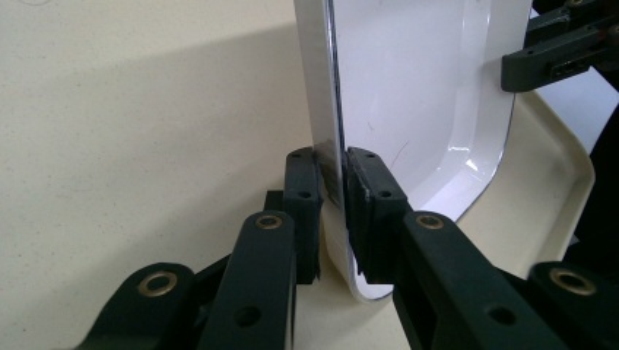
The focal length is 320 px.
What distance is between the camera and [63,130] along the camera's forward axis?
11.5cm

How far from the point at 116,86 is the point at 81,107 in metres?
0.02

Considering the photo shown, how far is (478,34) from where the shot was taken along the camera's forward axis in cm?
17.0

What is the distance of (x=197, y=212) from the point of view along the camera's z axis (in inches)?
4.86

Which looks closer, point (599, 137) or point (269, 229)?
point (269, 229)

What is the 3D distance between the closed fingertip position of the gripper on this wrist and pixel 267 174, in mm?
43

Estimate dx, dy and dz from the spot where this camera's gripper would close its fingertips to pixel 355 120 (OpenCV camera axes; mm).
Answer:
(8, -24, 15)

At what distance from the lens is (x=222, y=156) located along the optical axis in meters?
0.14

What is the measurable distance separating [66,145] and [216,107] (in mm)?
60

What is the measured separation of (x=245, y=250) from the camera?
0.205ft

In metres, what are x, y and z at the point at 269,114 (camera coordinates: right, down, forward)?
(-0.020, -0.030, 0.158)

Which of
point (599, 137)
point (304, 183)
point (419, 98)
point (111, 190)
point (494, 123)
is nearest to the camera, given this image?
point (304, 183)

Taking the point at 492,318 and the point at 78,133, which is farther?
the point at 78,133

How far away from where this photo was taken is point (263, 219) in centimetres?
7.4

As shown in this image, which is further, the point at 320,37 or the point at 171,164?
the point at 171,164

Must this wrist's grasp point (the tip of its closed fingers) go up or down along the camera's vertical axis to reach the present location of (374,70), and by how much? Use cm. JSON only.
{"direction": "up", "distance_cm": 4.5}

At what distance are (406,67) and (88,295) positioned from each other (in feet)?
0.50

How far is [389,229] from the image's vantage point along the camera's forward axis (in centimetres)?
7.8

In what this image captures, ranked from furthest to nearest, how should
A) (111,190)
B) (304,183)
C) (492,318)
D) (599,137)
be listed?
1. (599,137)
2. (111,190)
3. (304,183)
4. (492,318)

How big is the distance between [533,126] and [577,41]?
137 millimetres

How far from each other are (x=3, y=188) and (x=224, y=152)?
0.07 m

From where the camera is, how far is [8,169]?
0.10 meters

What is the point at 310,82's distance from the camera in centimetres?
9.6

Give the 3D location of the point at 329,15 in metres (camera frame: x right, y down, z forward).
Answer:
(0.005, -0.043, 0.084)

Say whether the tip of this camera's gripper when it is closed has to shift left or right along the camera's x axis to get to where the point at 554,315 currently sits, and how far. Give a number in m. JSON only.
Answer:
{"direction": "right", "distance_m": 0.032}

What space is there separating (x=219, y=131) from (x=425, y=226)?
0.334 feet

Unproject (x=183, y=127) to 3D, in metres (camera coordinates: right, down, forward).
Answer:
(-0.054, -0.020, 0.136)
